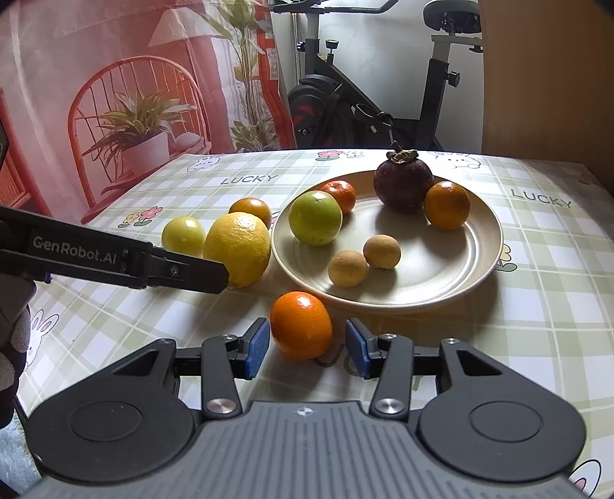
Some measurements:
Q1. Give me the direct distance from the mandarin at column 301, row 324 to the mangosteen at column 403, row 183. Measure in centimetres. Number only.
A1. 16.4

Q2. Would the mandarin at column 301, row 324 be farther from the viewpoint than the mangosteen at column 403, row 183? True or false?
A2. False

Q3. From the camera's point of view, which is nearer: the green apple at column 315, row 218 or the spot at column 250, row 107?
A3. green apple at column 315, row 218

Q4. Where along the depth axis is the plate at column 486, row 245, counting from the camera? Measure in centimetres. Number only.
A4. 19.9

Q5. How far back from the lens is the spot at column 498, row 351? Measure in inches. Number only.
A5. 5.7

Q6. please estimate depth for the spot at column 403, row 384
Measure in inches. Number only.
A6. 2.6

